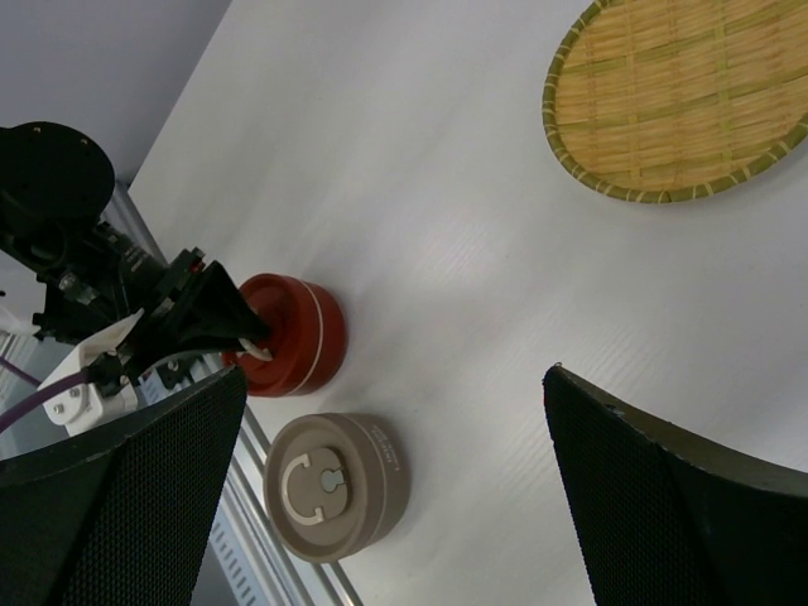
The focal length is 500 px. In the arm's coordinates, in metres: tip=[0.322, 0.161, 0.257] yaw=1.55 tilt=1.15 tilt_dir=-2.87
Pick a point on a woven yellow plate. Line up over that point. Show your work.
Woven yellow plate: pixel (677, 97)
Where the gripper would land: (577, 392)
Offset right in the image ≈ 0.083 m
Offset up in the image ≈ 0.197 m
Image right, in the arm's axes = (cos(yaw), sin(yaw)) = (cos(1.55), sin(1.55)) = (0.021, 1.000)
Image up, in the arm's axes = (-sin(yaw), cos(yaw)) = (-1.000, 0.021)
Move = offset right × image right + offset up × image up = 0.083 × (0.021, 1.000) + 0.197 × (-1.000, 0.021) = (-0.195, 0.087) m
Goal = tip + move = (0.322, 0.161) + (-0.195, 0.087) = (0.127, 0.248) m
Distance to move = √((-0.195)² + 0.087²) = 0.214 m
Lined up before moving (within 0.02 m)? 0.214 ≥ 0.02, so no
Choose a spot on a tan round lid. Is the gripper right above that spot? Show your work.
Tan round lid: pixel (335, 479)
Where the gripper would land: (577, 392)
Offset right in the image ≈ -0.175 m
Offset up in the image ≈ -0.067 m
Image right, in the arm's axes = (cos(yaw), sin(yaw)) = (cos(1.55), sin(1.55)) = (0.021, 1.000)
Image up, in the arm's axes = (-sin(yaw), cos(yaw)) = (-1.000, 0.021)
Move = offset right × image right + offset up × image up = -0.175 × (0.021, 1.000) + (-0.067) × (-1.000, 0.021) = (0.063, -0.176) m
Goal = tip + move = (0.322, 0.161) + (0.063, -0.176) = (0.385, -0.015) m
Distance to move = √(0.063² + (-0.176)²) = 0.187 m
Lined up (within 0.02 m)? 0.187 ≥ 0.02, so no
